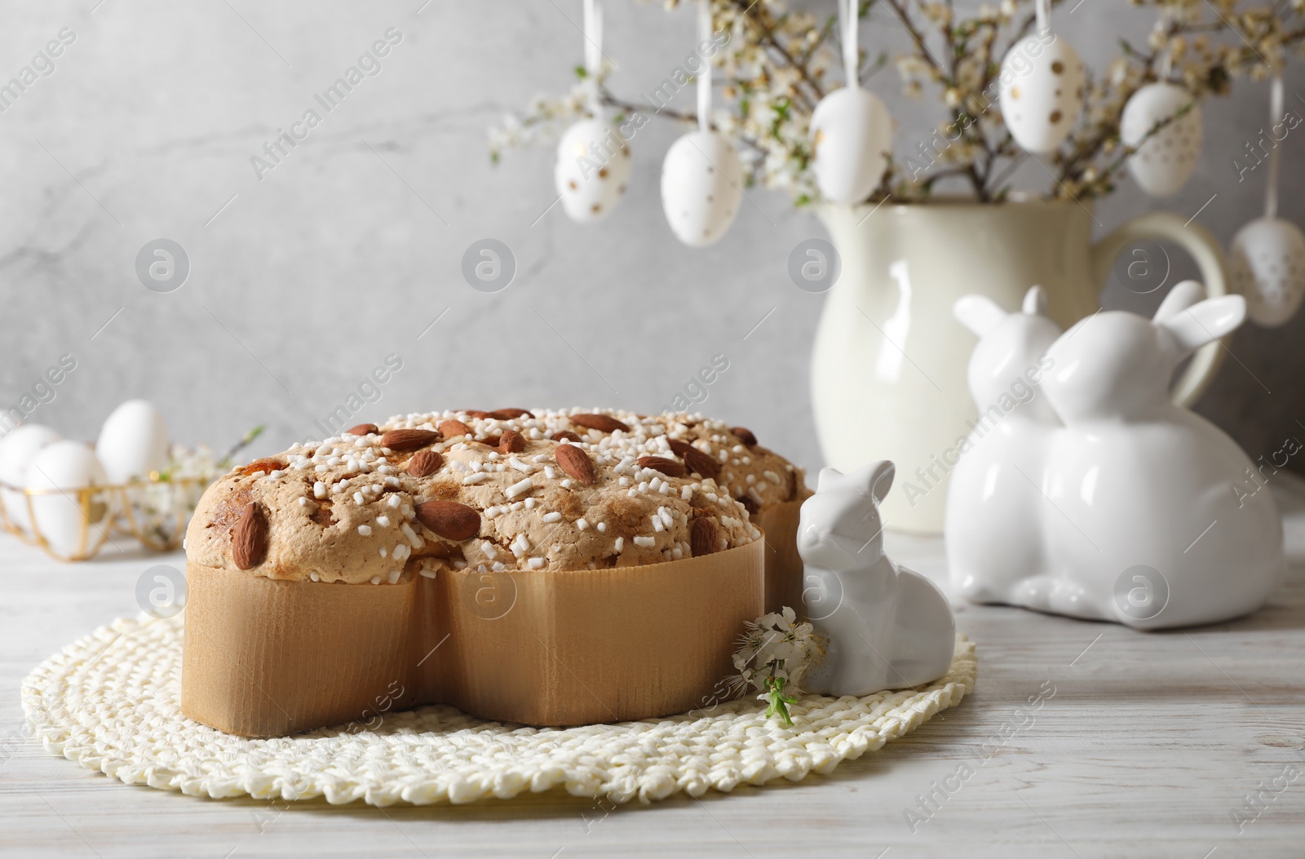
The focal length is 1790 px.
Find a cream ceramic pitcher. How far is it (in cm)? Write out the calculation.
Location: (930, 349)
Edge pixels: (816, 415), (1176, 215)
Span in the image = √((1176 - 816)² + (415 - 215)²) = 412 px
Actual span ≈ 22.6 cm
Distance from the camera = focal length · actual span / span in the image = 1790 · 22.6 / 412 = 98.2 cm
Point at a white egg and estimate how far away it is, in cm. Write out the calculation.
Location: (1041, 91)
Edge pixels: (1037, 153), (1044, 34)
Span in the image = √((1044 - 1037)² + (153 - 34)²) = 119 px
Actual span ≈ 5.8 cm
Distance from the camera = focal length · actual span / span in the image = 1790 · 5.8 / 119 = 87.2 cm
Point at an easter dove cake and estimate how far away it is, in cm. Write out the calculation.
Location: (486, 571)
Edge pixels: (188, 607), (794, 529)
Span in the image = √((794 - 188)² + (607 - 529)²) = 611 px
Actual span ≈ 23.7 cm
Distance from the camera = focal length · actual span / span in the image = 1790 · 23.7 / 611 = 69.4 cm
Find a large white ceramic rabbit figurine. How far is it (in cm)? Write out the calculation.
Location: (1122, 484)
Edge pixels: (1073, 615), (1196, 284)
Span in the image = √((1196 - 1073)² + (615 - 284)²) = 353 px
Actual span ≈ 16.4 cm
Distance from the camera = focal length · actual span / span in the image = 1790 · 16.4 / 353 = 83.2 cm
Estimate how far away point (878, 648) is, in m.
0.726
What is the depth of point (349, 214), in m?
1.134
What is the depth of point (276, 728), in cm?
68.5
